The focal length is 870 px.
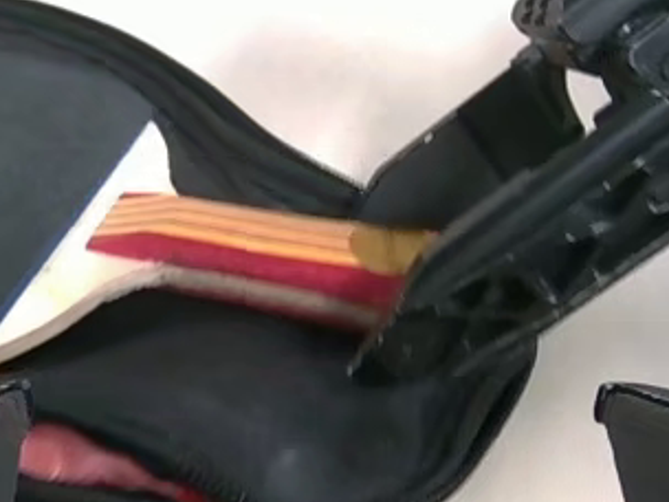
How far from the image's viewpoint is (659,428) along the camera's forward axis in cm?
9.4

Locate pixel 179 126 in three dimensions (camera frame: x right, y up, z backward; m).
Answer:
(-0.046, 0.037, -0.259)

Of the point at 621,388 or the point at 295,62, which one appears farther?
the point at 295,62

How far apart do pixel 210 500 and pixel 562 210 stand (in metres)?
0.089

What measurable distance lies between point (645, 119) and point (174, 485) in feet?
0.371

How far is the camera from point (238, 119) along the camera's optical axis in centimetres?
26.7

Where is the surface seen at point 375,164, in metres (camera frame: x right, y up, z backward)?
(0.012, 0.027, -0.284)

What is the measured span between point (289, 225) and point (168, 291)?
0.034 m

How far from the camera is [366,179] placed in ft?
0.912

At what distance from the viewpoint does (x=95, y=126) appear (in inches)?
9.47

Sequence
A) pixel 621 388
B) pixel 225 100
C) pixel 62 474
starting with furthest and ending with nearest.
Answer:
1. pixel 225 100
2. pixel 62 474
3. pixel 621 388

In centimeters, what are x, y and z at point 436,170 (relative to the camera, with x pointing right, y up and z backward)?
(2.5, 2.0, -22.2)

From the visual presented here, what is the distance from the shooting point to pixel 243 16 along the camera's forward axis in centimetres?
33.9

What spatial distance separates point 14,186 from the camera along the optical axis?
0.714 ft

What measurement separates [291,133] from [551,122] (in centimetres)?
10.3

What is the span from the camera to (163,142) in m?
0.244

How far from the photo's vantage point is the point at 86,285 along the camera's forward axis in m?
0.198

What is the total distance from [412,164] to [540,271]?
0.214ft

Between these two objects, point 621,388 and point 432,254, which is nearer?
point 621,388

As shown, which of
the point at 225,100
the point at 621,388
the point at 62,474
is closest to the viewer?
the point at 621,388

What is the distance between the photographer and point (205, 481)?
173mm

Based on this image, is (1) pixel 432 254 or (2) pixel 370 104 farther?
(2) pixel 370 104

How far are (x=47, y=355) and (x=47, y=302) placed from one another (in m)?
0.013
